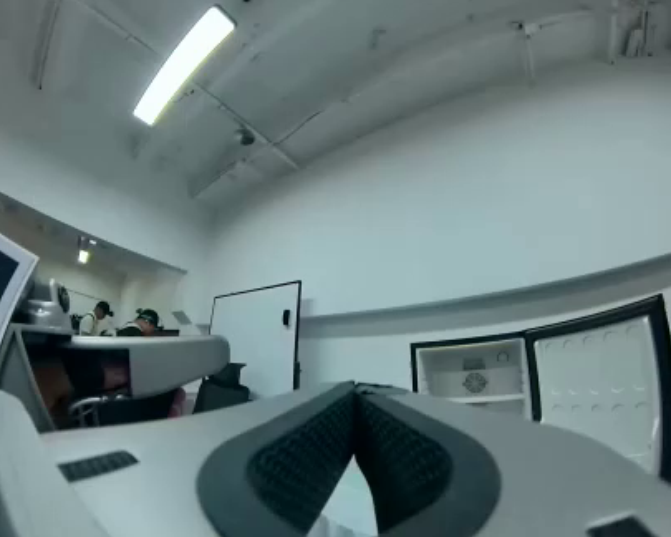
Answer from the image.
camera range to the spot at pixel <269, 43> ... 151.2 cm
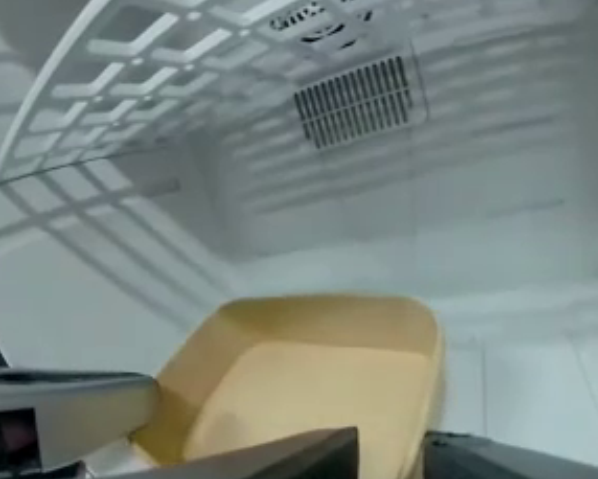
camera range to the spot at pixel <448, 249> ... 22.1 cm
